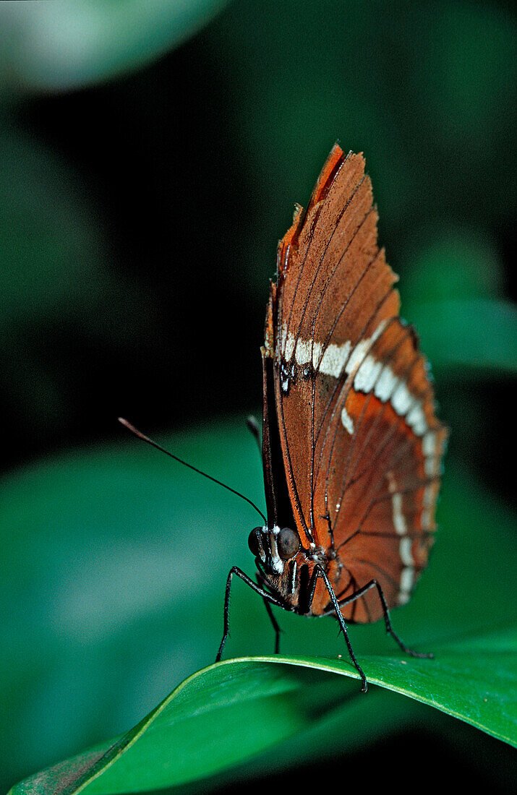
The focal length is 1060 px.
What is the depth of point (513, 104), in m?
0.143
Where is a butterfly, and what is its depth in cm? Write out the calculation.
Position in the image: (343, 423)
Endpoints: (335, 144), (364, 689)
Apparent size = sqrt((364 - 335)^2 + (689 - 144)^2) = 546 px
True size: about 5.0 cm
Distance from the camera = focal length * true size / apparent size = 1060 * 5.0 / 546 = 9.7 cm
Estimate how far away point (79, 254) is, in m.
0.141
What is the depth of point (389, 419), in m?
0.110
